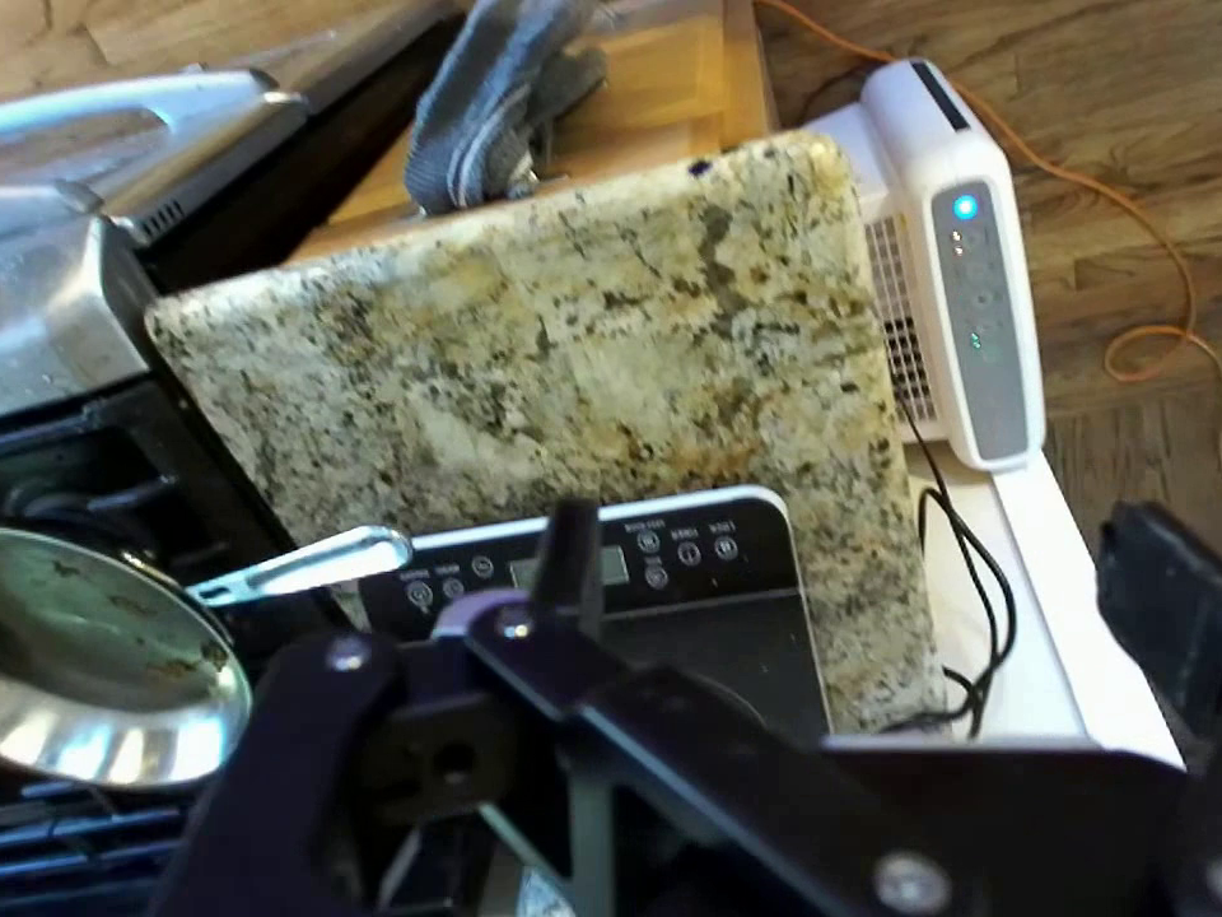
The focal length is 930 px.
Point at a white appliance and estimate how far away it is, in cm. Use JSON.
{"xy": [912, 135], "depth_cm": 107.6}
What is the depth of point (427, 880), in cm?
80.5
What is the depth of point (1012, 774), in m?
0.093
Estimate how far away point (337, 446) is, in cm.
61.8
